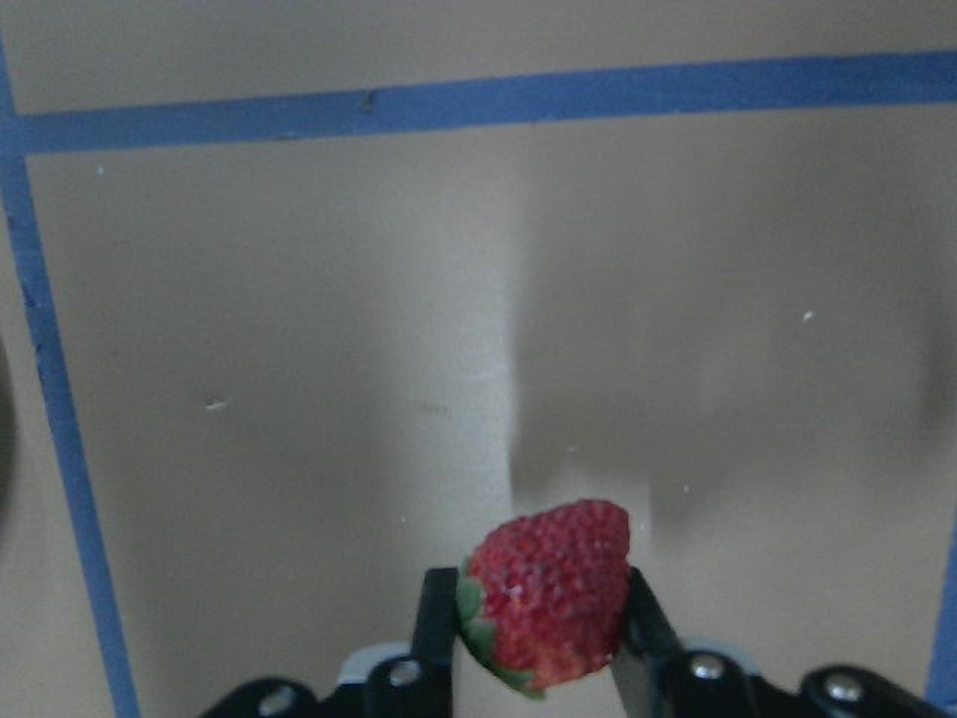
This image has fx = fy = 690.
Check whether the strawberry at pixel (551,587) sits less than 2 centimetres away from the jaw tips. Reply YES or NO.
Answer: NO
